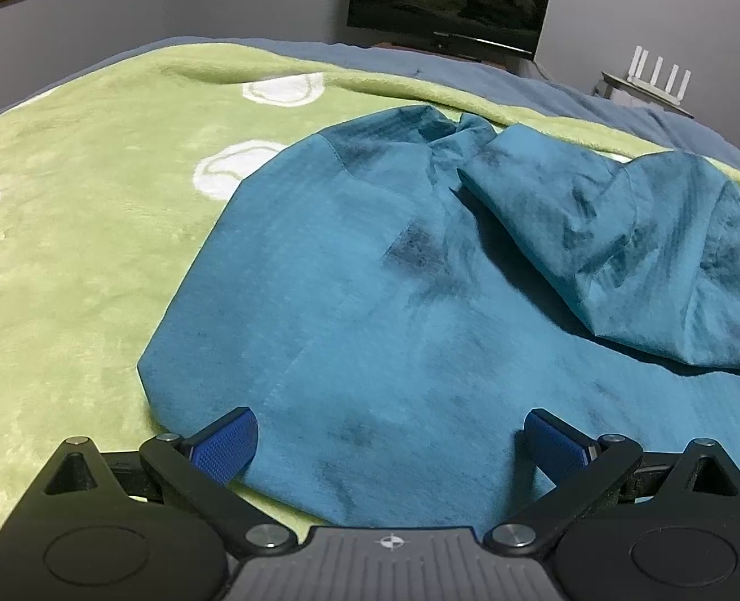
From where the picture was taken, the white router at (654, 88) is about 53 inches away.
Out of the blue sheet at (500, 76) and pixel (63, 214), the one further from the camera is the blue sheet at (500, 76).
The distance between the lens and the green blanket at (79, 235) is 10 inches.
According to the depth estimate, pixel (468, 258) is 10 inches from the camera.
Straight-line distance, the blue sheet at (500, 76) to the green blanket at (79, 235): 31 inches.
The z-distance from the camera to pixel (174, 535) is 2 inches.
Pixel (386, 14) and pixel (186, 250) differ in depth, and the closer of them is pixel (186, 250).
